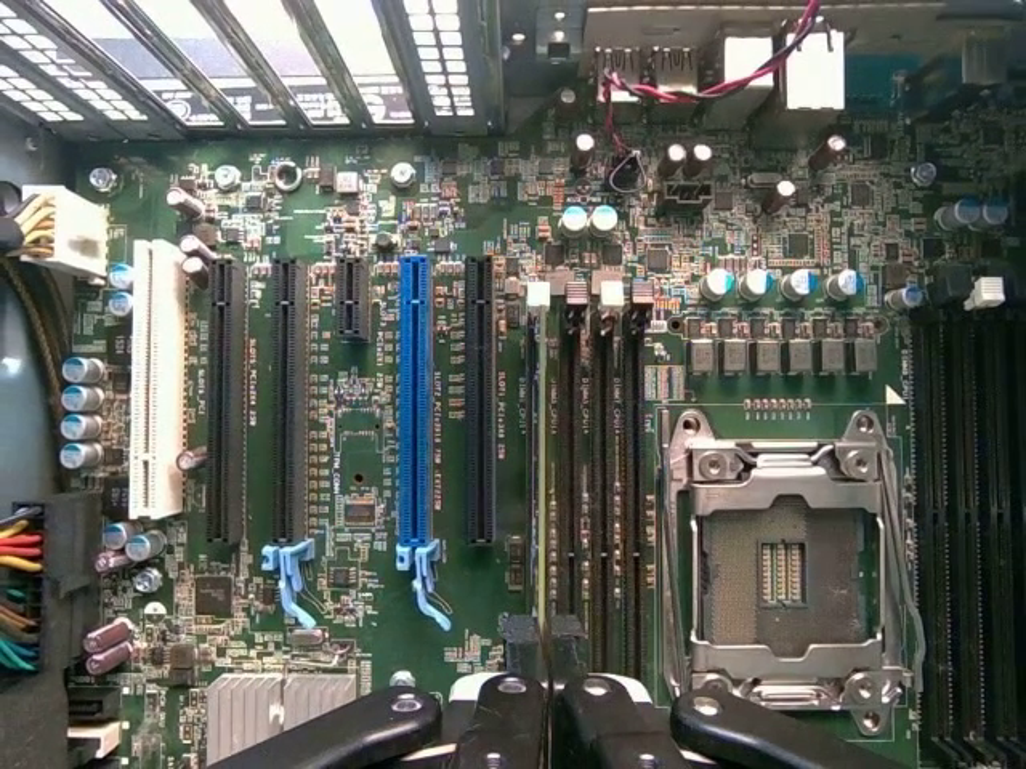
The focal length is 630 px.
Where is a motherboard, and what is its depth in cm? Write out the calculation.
Position in the image: (561, 372)
Opposite edges: (82, 438), (912, 436)
Size in the image = √((912 − 82)² + (438 − 436)²) = 830 px
Physical size ≈ 27.1 cm
Depth = focal length × physical size / size in the image = 630 × 27.1 / 830 = 20.6 cm
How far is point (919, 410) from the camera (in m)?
0.205
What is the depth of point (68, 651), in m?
0.189
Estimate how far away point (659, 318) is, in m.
0.207
